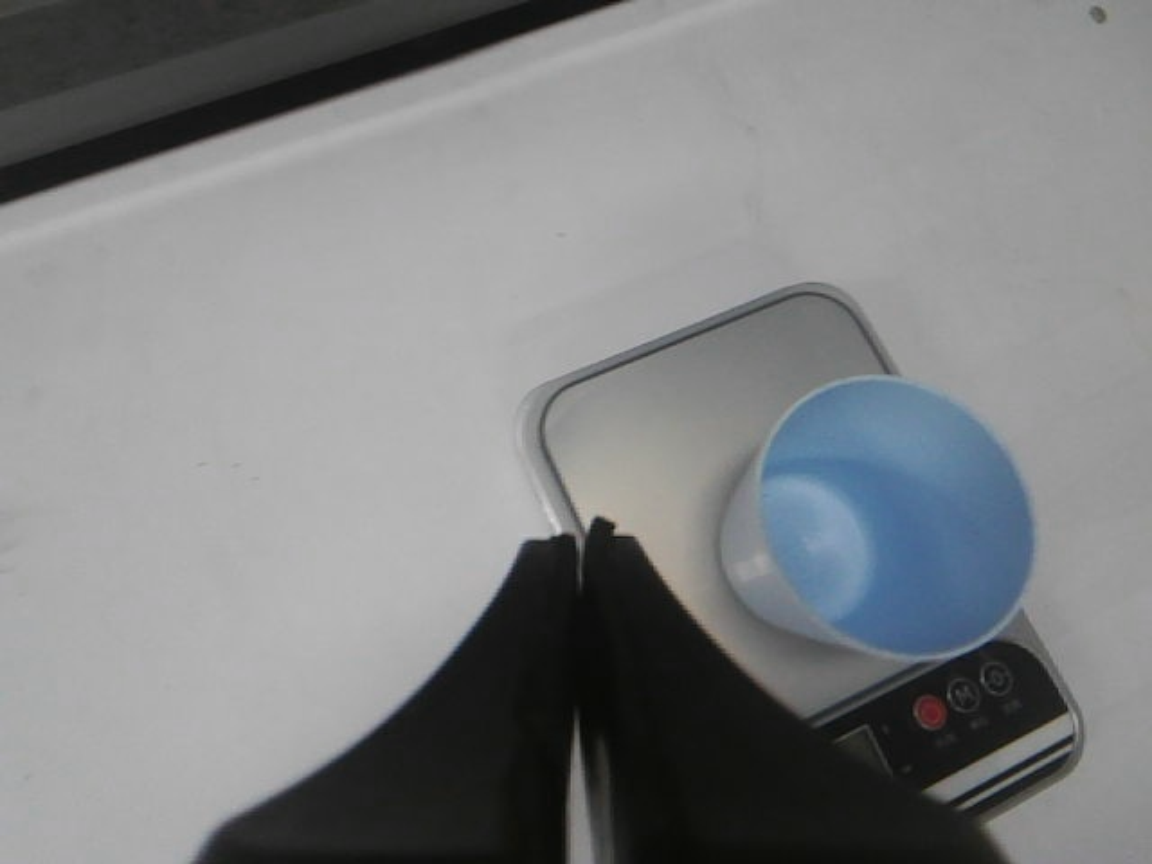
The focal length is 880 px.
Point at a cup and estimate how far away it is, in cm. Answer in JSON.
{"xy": [877, 531], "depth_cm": 30.1}
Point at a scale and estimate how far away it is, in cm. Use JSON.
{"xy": [641, 440], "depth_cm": 32.2}
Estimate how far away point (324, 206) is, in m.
0.382
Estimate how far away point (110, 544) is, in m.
0.331
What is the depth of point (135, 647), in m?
0.321
